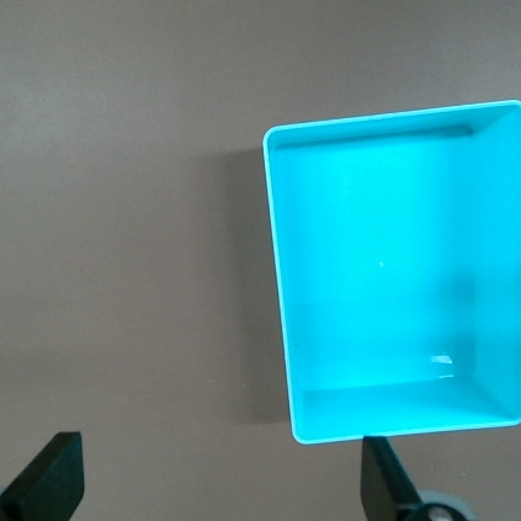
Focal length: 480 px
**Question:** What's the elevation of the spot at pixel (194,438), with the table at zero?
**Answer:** 0.0 centimeters.

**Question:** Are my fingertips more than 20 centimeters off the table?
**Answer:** Yes.

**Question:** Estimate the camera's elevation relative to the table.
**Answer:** 55.1 centimeters.

